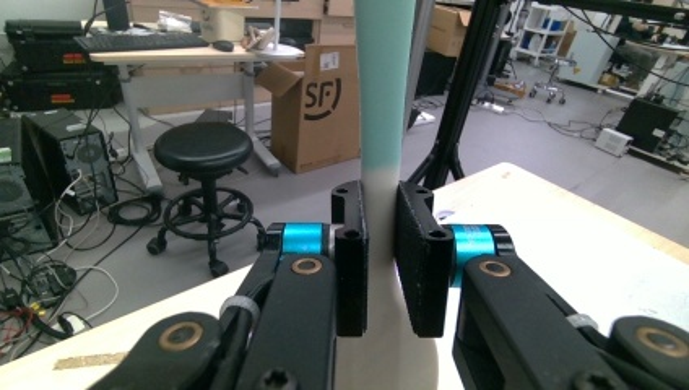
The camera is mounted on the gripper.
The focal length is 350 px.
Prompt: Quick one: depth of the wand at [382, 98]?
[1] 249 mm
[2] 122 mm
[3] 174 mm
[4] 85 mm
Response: [4] 85 mm

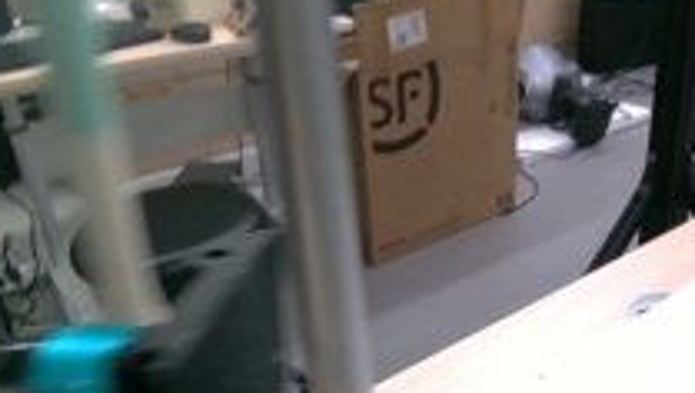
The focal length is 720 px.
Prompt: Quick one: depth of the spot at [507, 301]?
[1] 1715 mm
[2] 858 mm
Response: [1] 1715 mm

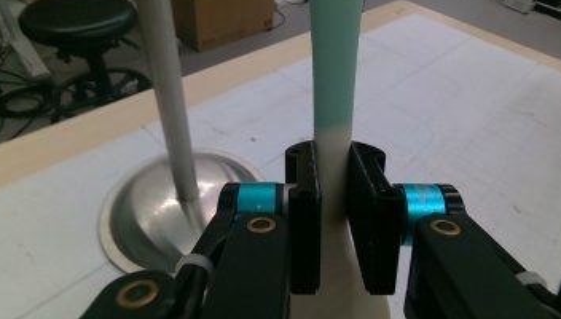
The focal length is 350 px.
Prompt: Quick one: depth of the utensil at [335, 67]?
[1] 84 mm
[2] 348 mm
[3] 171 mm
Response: [1] 84 mm

